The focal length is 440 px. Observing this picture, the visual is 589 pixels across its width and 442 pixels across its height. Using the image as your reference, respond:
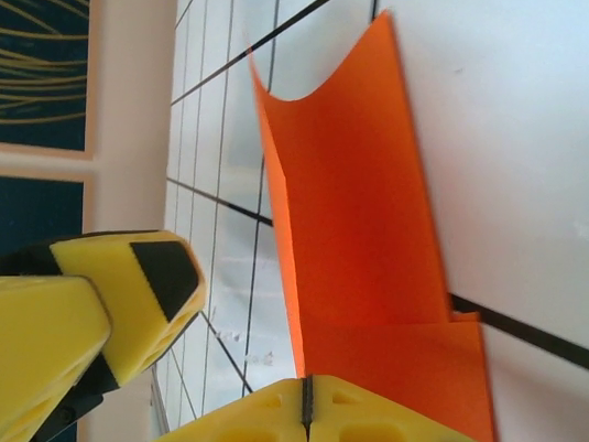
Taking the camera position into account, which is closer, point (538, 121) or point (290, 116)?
point (538, 121)

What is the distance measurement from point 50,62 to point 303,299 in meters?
0.599

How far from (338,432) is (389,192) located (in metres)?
0.080

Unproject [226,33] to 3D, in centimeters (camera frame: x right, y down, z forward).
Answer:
(-5.2, -14.3, 33.8)

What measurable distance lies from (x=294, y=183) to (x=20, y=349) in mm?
104

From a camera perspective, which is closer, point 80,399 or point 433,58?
point 433,58

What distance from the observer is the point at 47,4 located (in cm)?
58.0

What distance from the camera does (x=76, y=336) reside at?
96mm

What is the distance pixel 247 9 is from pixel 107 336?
0.252 metres

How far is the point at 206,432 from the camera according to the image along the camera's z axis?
0.067 m

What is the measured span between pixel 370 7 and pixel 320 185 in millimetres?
63

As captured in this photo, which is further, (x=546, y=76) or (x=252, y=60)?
(x=252, y=60)

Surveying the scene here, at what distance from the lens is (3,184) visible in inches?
23.00

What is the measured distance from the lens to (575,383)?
0.079 meters

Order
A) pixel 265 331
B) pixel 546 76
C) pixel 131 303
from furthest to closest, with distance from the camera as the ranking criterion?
pixel 265 331 → pixel 131 303 → pixel 546 76

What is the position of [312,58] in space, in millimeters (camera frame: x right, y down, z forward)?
(8, -71, 193)

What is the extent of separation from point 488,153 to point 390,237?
3.8 cm

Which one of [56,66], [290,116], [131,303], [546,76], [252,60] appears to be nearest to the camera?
[546,76]

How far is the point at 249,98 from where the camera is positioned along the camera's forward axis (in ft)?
0.908

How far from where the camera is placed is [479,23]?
10.6 centimetres

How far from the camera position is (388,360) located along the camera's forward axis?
12.0cm

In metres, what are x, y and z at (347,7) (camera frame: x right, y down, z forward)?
(0.020, -0.080, 0.166)

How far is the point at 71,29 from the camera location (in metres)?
0.592
